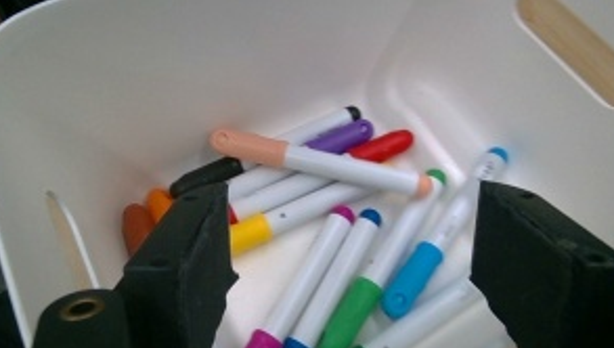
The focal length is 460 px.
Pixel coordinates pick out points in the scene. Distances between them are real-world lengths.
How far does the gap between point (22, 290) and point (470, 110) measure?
26.6cm

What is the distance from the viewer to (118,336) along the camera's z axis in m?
0.062

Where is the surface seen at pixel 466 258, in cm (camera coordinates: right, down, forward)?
(9.6, 5.1, 27.3)

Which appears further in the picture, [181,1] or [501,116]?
[501,116]

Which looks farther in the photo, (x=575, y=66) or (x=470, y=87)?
(x=575, y=66)

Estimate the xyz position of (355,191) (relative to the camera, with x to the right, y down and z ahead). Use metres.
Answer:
(0.030, 0.011, 0.280)

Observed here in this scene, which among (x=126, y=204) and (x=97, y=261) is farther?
(x=126, y=204)

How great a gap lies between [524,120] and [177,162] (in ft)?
0.690

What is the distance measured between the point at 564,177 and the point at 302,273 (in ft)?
0.521

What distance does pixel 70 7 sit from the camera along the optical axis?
0.576 feet

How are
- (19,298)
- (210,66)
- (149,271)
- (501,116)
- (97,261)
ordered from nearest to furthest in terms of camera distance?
(149,271) < (19,298) < (97,261) < (210,66) < (501,116)

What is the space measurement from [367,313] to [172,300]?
19.0 cm

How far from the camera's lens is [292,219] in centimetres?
26.9

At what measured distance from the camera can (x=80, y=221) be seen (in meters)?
0.197

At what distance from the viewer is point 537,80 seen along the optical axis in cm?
25.3

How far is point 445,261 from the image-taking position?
0.887 feet

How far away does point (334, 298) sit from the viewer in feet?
0.809

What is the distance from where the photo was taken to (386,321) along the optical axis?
25.4 centimetres

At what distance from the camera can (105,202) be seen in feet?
0.772

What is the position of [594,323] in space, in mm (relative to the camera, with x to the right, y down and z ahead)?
(46, 24, 71)

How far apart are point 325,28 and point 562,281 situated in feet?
0.707

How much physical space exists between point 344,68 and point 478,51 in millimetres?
83

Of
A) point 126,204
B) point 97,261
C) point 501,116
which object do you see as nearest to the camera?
point 97,261
